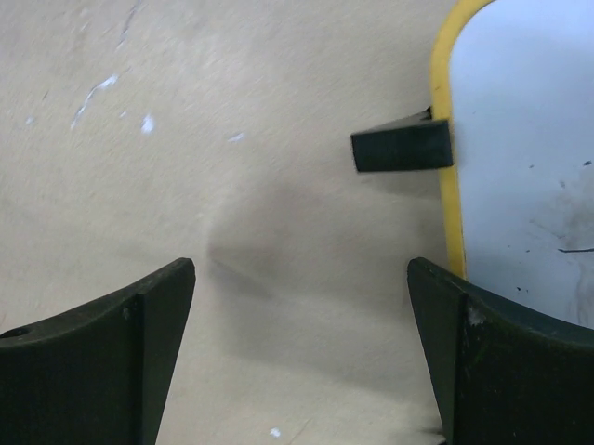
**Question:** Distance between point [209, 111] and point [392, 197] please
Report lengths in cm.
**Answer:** They're about 8cm apart.

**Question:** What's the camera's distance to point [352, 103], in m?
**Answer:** Maybe 0.13m.

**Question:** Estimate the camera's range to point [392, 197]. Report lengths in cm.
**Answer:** It's roughly 14cm from the lens.

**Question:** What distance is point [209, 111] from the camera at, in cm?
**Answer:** Somewhere near 14cm.

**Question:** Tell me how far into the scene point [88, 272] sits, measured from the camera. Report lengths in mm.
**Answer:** I'd say 175mm.

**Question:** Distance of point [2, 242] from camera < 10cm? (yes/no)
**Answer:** No

